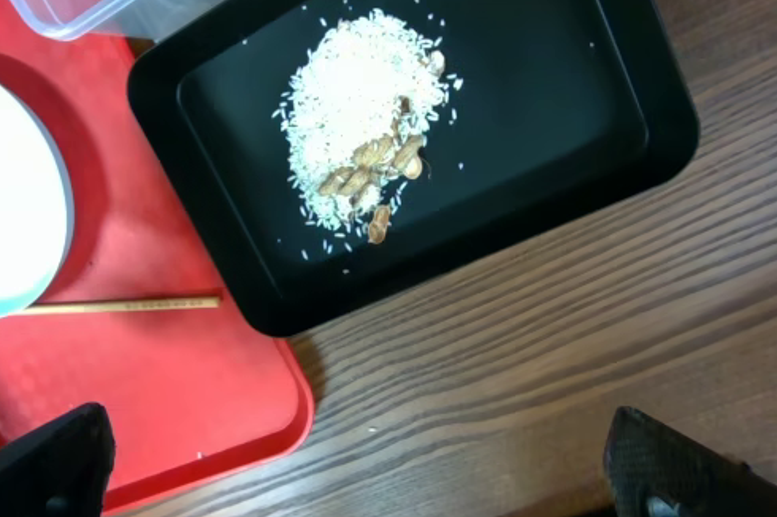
**Question:** Along the line the hand is pointing, how far ahead of the fingertips does the black tray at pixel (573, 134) lie?
**Answer:** 0.221 m from the fingertips.

**Question:** How far should the hand move laterally to line up with the black tray?
**Answer:** About 0.121 m to the right, I think.

**Question:** how far is the black tray off the gripper line vertically in the hand cam
**Answer:** It's 0.006 m up.

